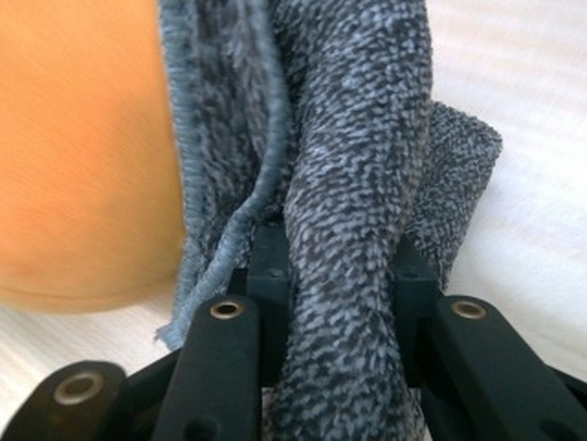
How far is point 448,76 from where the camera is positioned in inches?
6.38

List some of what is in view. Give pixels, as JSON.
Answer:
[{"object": "grey cloth", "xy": [343, 304]}, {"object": "orange cushion", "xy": [32, 146]}]

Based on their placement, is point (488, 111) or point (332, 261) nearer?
point (332, 261)

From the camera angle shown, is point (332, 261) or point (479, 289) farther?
point (479, 289)

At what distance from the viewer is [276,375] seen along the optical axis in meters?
0.072

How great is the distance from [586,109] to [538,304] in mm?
75

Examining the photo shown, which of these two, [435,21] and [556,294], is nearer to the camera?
[556,294]

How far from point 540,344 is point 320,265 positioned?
0.097 meters

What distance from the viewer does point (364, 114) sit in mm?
71

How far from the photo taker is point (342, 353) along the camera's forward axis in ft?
0.208

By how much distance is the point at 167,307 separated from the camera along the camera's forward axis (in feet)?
0.504

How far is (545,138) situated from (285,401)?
0.446 ft

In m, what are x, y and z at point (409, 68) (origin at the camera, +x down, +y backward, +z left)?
(-0.028, -0.073, -0.021)

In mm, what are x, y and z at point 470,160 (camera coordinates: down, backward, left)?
(-17, -110, -49)

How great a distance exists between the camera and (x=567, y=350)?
123 mm

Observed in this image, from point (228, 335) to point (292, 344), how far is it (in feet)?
0.043

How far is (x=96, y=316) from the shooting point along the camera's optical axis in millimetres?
160

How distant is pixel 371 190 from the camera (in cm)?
6.9
